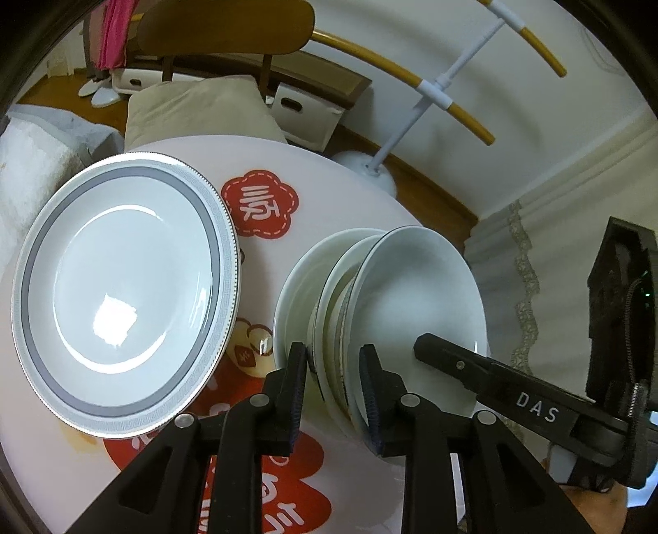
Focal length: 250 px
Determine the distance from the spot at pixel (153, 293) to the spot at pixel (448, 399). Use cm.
It comes to 21.8 centimeters.

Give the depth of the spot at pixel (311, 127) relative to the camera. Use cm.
93.8 centimeters from the camera.

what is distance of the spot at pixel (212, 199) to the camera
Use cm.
Approximately 16.5 centimeters.

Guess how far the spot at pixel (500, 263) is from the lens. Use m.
The camera is 1.028 meters from the spot at pixel (500, 263).

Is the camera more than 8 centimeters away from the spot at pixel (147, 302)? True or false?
true

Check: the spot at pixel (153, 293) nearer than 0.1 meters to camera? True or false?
false

